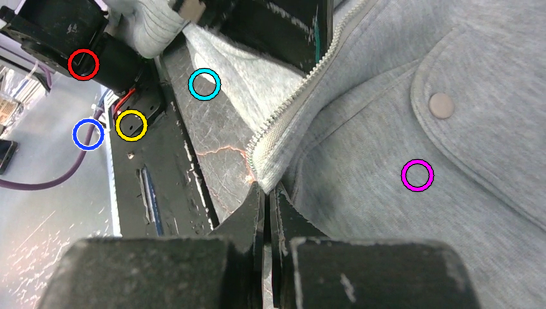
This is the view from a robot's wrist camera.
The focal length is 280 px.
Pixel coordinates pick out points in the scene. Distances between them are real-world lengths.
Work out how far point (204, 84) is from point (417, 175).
Taking depth into account, point (204, 84) and point (417, 175) are 25.0 cm apart.

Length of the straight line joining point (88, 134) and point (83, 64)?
distance from point (88, 134) to point (83, 64) is roughly 12.4 cm

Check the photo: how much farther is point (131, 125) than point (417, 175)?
Measured from the camera, point (131, 125) sits behind point (417, 175) by 21.0 cm.

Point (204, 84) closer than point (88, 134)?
Yes

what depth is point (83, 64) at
The range from the camera to point (83, 64) is 32.2 cm.

